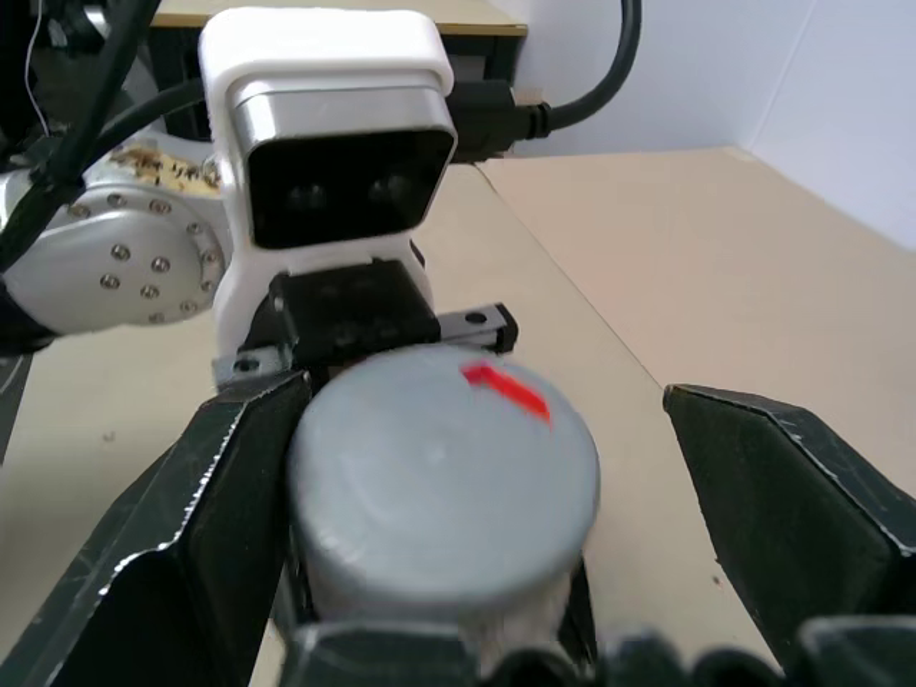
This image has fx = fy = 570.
Tell me if the lid @ (x=442, y=478) is wider than 2.8 cm. True or false?
True.
